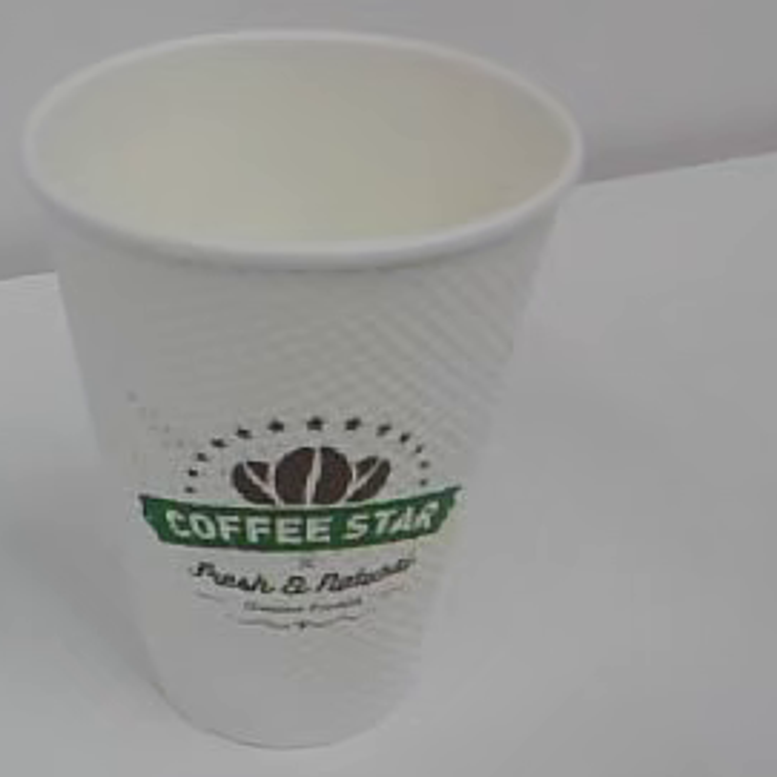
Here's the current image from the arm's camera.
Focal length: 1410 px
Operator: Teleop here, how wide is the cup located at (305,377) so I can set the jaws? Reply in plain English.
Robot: Around 3.2in across.
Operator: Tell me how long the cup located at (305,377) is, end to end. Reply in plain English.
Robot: Roughly 4.9in.
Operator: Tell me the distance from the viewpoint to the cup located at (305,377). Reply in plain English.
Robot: It's about 8.8in away.
